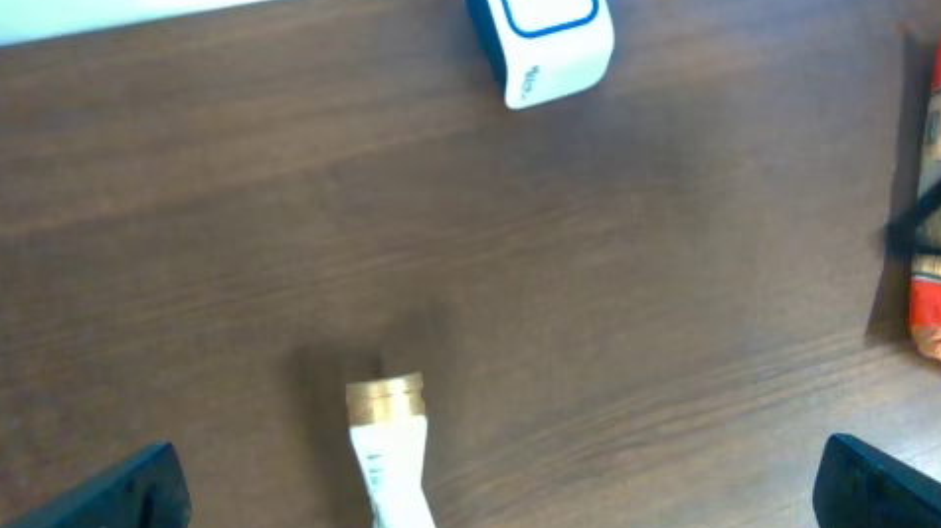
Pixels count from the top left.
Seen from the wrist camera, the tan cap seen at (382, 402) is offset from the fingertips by 7.5 centimeters left.
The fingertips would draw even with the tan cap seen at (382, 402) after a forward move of 23.5 centimeters.
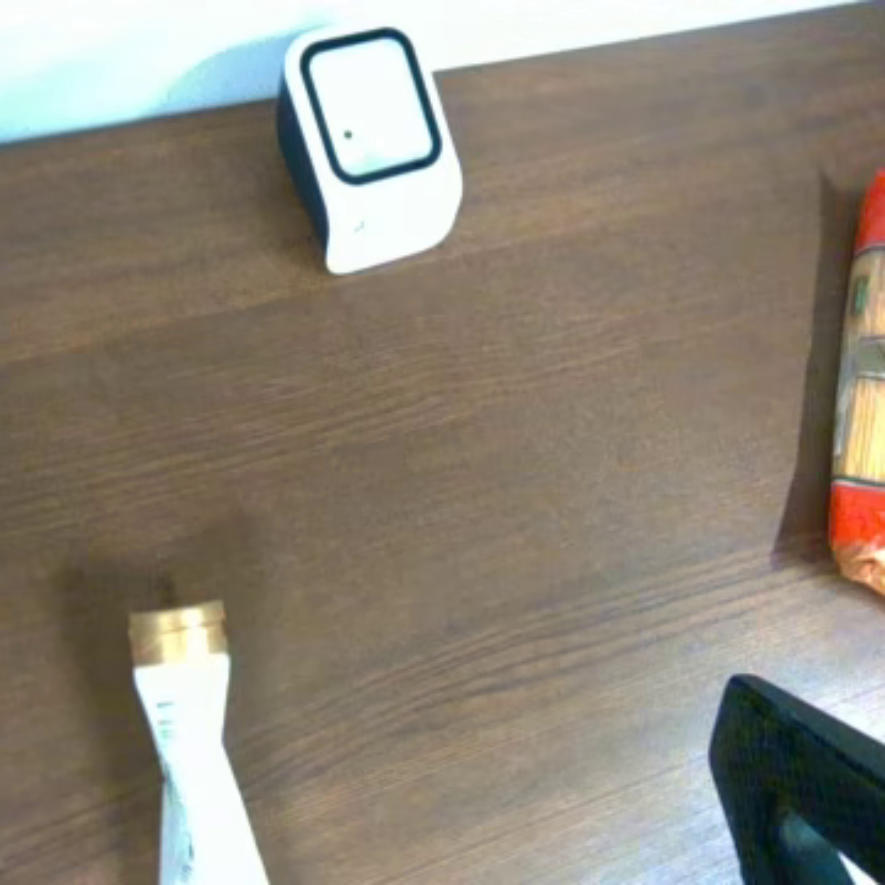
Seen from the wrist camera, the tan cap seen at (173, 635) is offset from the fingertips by 7.5 centimeters left.
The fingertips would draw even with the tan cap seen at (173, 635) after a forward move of 23.6 centimeters.
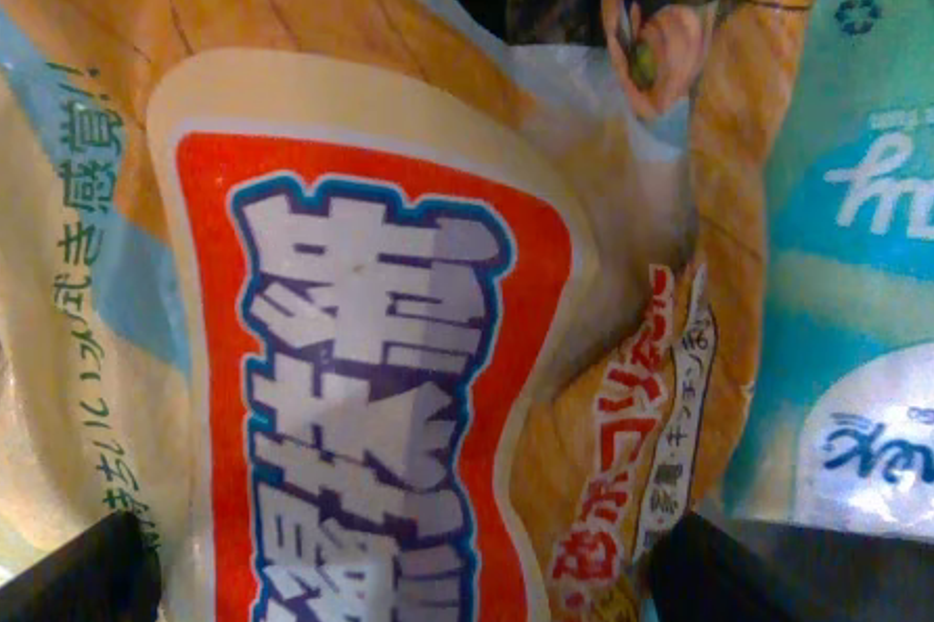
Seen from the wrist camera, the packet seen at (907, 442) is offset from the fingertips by 6.7 centimeters right.
